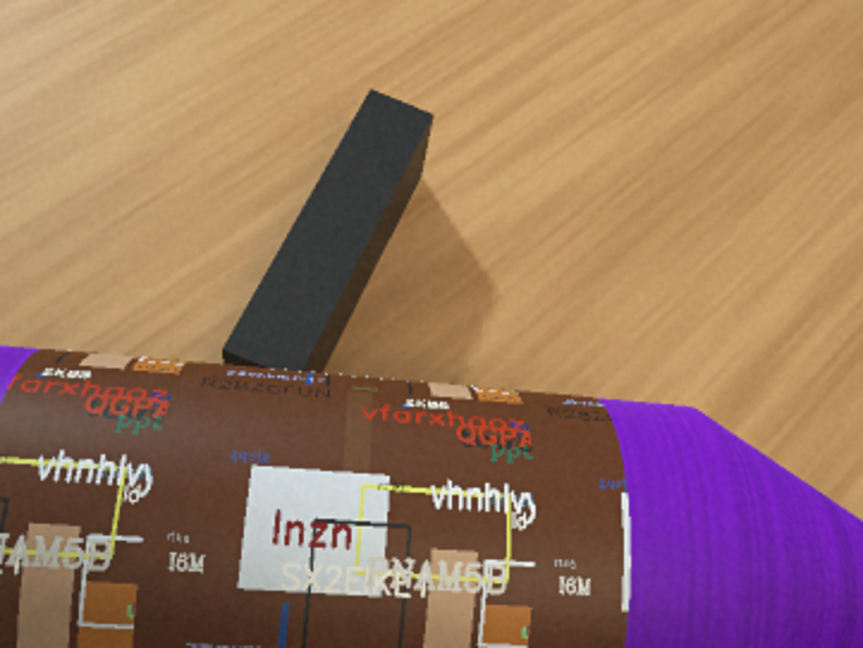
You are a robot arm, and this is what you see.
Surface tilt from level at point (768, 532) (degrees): 28 deg
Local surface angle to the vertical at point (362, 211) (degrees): 90 deg
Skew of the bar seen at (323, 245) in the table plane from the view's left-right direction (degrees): 69 deg
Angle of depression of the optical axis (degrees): 60 deg
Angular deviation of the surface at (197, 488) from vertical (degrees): 89 deg
